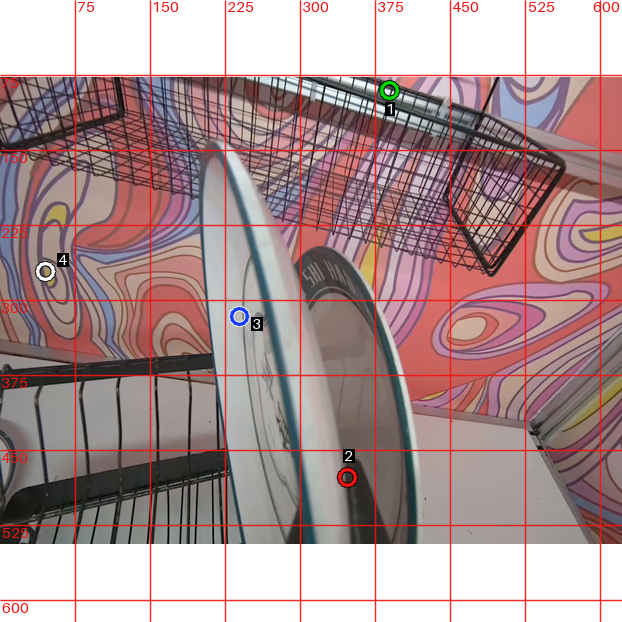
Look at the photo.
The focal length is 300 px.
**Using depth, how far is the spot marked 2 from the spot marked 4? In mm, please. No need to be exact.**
583 millimetres or so.

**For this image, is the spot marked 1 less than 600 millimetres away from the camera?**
Yes.

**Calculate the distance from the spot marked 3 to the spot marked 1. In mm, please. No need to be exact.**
~260 millimetres

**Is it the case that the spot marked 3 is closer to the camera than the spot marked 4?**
Yes.

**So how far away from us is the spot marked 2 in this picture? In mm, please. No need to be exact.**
Roughly 84 millimetres.

